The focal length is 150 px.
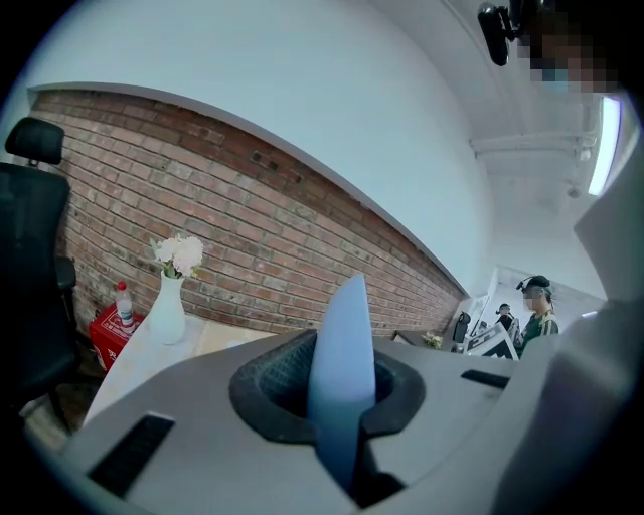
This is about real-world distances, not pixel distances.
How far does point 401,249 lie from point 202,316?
4.129ft

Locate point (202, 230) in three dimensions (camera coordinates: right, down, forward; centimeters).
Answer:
(-47.8, -10.2, 51.5)

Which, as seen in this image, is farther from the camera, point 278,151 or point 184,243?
point 278,151

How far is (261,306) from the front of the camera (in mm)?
688

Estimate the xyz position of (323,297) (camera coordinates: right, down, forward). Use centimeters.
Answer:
(0.8, 22.8, 82.3)

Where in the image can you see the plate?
(344, 373)

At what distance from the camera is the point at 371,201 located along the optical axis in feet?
2.223

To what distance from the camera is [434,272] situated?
52.35 inches

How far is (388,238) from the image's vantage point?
0.934 m

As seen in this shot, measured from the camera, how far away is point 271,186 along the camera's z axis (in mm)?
589

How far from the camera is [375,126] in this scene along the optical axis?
57.2cm

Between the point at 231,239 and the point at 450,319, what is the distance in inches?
127.16

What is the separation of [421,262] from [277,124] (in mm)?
1358

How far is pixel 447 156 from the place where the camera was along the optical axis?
2.788ft

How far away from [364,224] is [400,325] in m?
1.085

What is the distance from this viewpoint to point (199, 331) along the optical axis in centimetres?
39.3

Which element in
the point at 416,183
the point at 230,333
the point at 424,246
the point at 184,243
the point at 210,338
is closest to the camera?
the point at 184,243

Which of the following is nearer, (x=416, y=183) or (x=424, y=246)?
(x=416, y=183)
